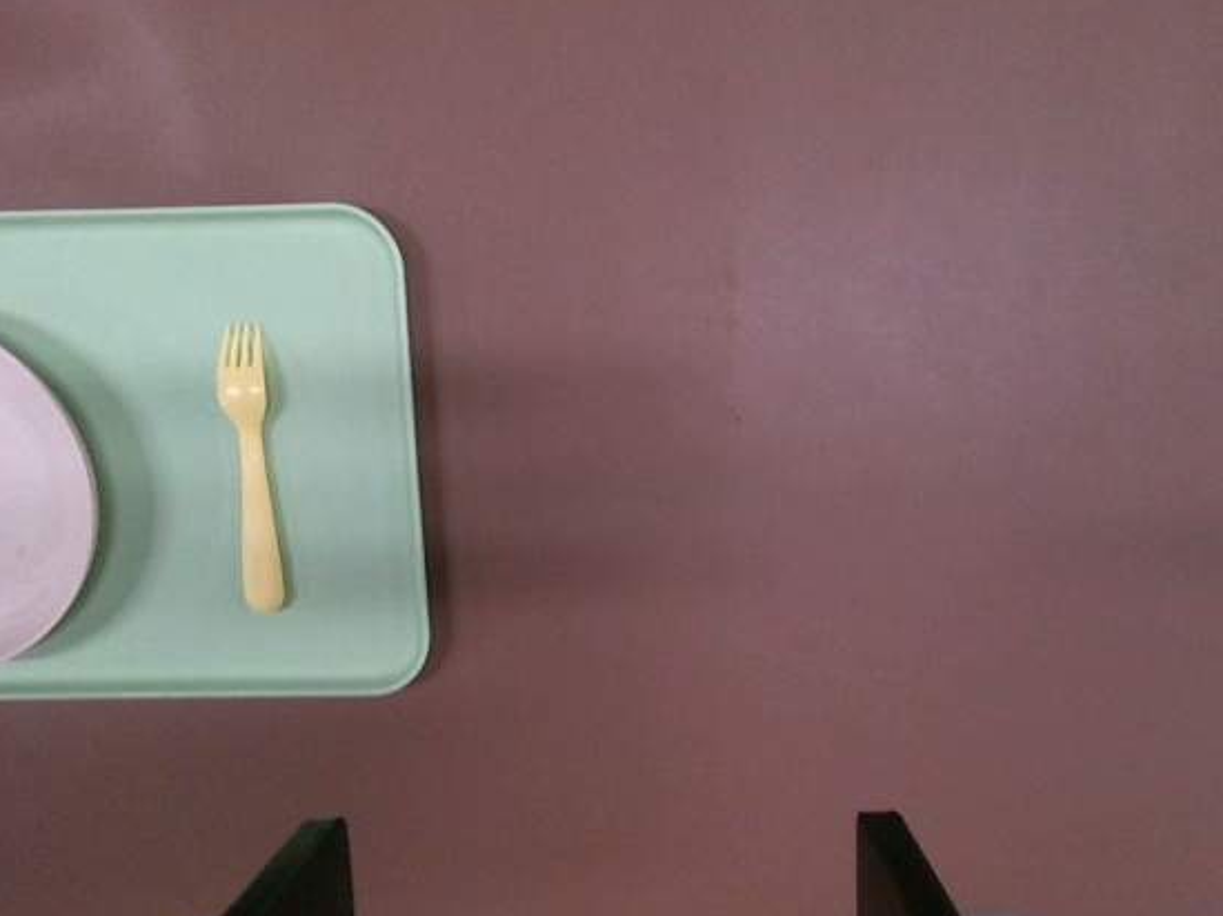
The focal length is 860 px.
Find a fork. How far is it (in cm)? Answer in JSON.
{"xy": [243, 359], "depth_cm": 45.4}
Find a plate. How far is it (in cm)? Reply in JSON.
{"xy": [21, 499], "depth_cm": 47.1}
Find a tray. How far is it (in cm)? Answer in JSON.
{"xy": [114, 303], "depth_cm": 45.3}
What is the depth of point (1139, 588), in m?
0.474
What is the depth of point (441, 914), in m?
0.522
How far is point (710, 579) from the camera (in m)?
0.478
